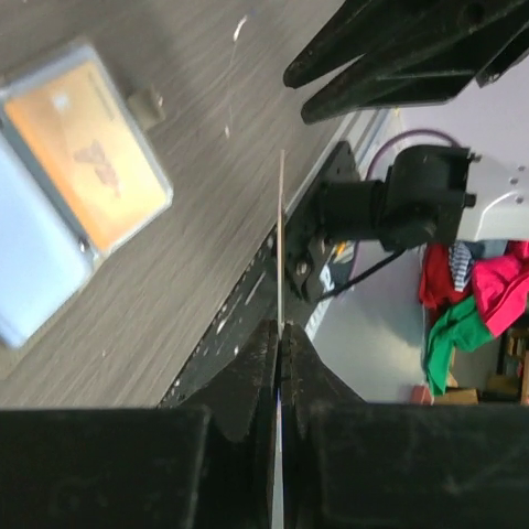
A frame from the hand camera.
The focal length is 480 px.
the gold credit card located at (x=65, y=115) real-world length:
8.5 cm.
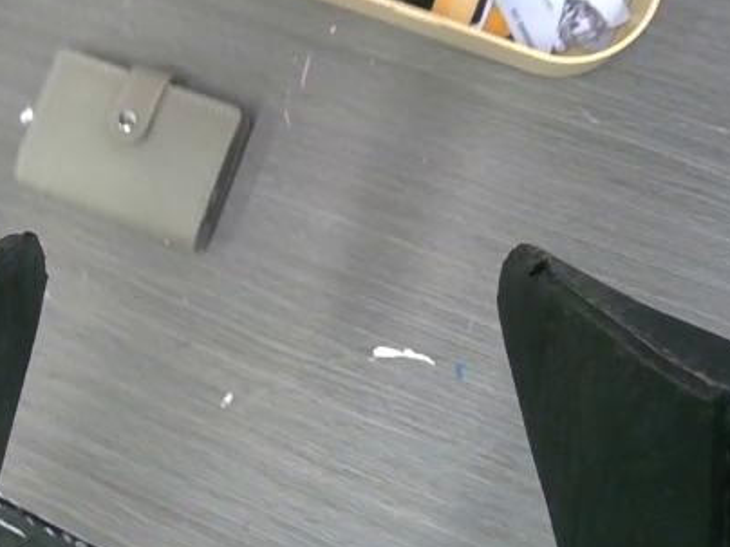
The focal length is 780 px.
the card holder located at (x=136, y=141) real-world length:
10.9 cm.
